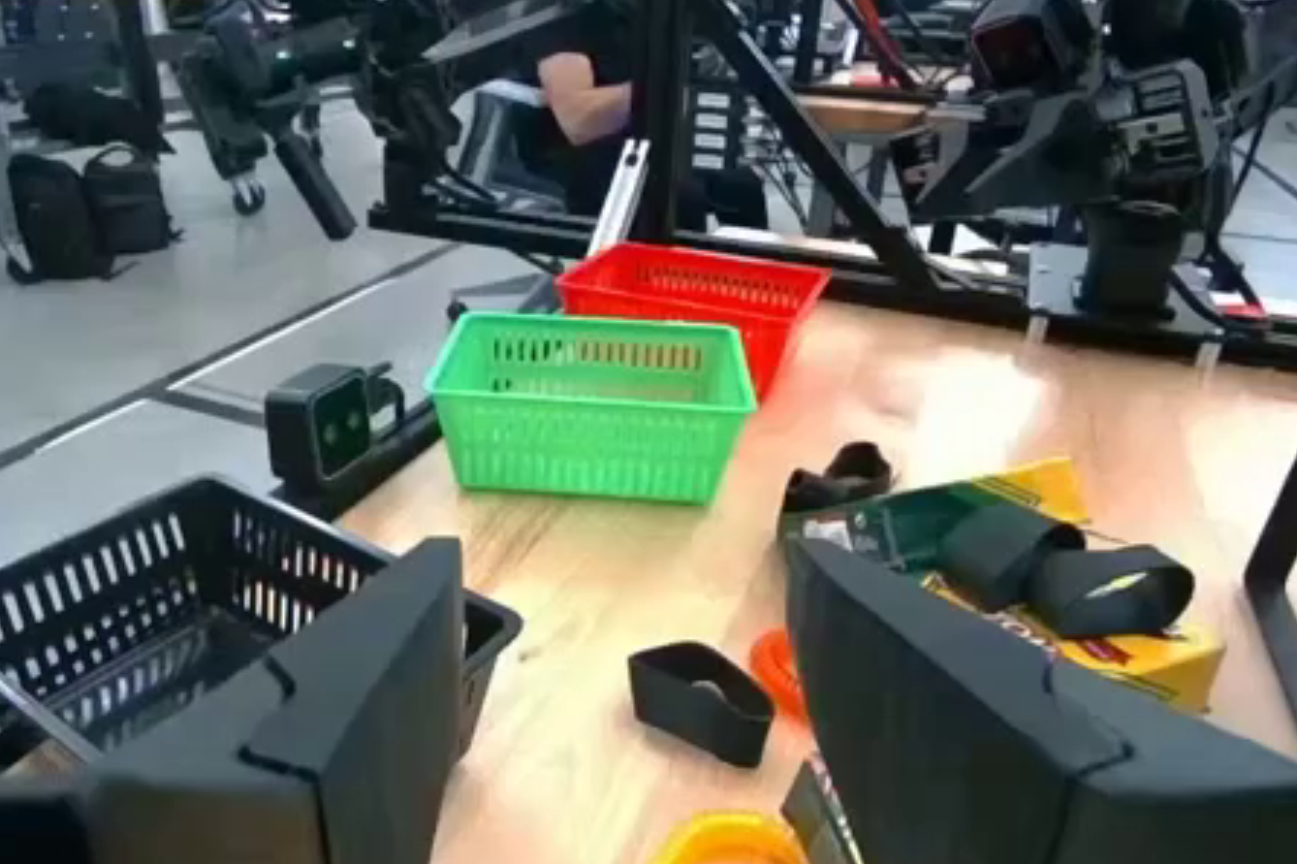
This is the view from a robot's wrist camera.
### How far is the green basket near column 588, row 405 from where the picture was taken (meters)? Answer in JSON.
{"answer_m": 0.430}

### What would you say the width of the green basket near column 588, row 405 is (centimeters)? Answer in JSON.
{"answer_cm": 14.4}

